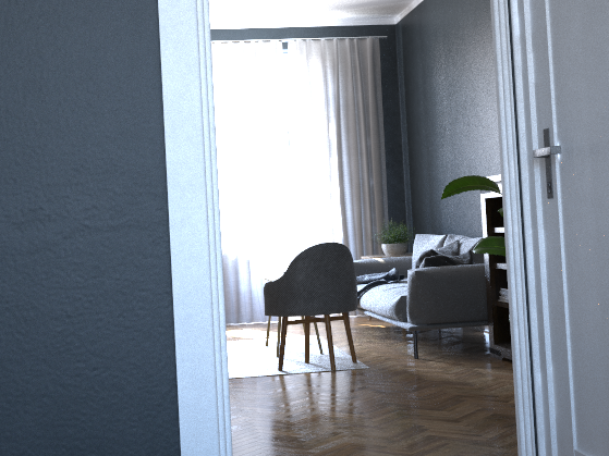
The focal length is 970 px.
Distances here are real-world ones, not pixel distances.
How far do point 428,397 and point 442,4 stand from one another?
14.3ft

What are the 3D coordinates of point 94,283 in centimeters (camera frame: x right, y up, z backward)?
(-42, -11, -193)

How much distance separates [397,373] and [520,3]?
10.8ft

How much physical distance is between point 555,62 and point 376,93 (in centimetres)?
691

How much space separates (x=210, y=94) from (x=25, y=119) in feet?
1.23

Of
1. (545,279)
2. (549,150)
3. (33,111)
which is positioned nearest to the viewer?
(33,111)

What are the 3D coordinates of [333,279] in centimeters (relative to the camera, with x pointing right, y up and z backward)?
(18, -32, -613)

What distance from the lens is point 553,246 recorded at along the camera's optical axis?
9.53 feet

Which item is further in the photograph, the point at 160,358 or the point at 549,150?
the point at 549,150

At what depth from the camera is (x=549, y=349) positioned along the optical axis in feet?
9.76

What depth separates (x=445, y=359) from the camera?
6.37m

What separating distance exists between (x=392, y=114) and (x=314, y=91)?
0.90 meters

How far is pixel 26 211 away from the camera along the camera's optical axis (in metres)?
1.91

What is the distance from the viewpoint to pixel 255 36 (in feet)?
31.8

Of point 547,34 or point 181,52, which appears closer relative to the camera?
point 181,52

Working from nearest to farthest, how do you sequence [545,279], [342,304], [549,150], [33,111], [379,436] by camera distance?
[33,111] → [549,150] → [545,279] → [379,436] → [342,304]

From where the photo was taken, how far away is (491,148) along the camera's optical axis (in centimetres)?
736

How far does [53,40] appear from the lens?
1.92 meters

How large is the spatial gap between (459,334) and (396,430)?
3.48 m

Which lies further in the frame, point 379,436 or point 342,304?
point 342,304

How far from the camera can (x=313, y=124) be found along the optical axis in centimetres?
958

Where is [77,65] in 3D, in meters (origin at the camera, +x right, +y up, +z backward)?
(-0.46, 0.33, -1.93)

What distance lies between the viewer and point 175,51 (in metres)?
1.93
